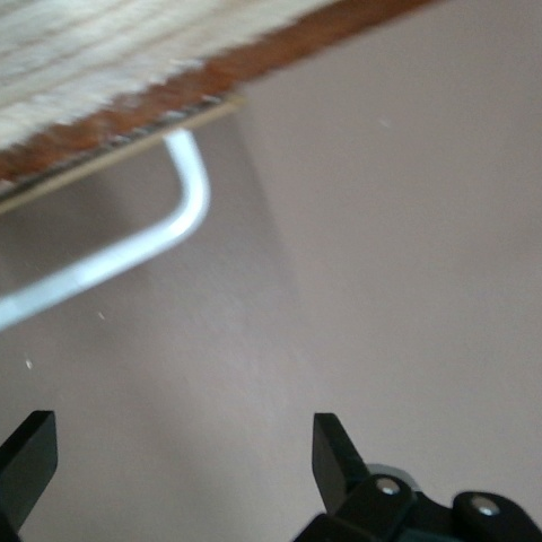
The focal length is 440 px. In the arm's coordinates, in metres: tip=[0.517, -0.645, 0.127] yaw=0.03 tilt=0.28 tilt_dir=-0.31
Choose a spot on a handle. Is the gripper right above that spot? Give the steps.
Handle: pixel (1, 313)
Where the gripper would land: (141, 334)
Gap right in the picture: about -0.085 m
Gap up in the picture: about 0.023 m
Picture right, in the arm's axes = (cos(yaw), sin(yaw)) = (cos(0.03), sin(0.03)) = (1.000, 0.030)
Picture up, in the arm's axes = (-sin(yaw), cos(yaw)) = (-0.030, 1.000)
Move = gap right * picture right + gap up * picture up = -0.085 * (1.000, 0.030) + 0.023 * (-0.030, 1.000) = (-0.086, 0.020) m
New position = tip + move = (0.517, -0.645) + (-0.086, 0.020) = (0.431, -0.625) m
Length of the move = sqrt((-0.086)^2 + 0.020^2) = 0.088 m
Lined up (within 0.02 m)? 0.088 >= 0.02, so no
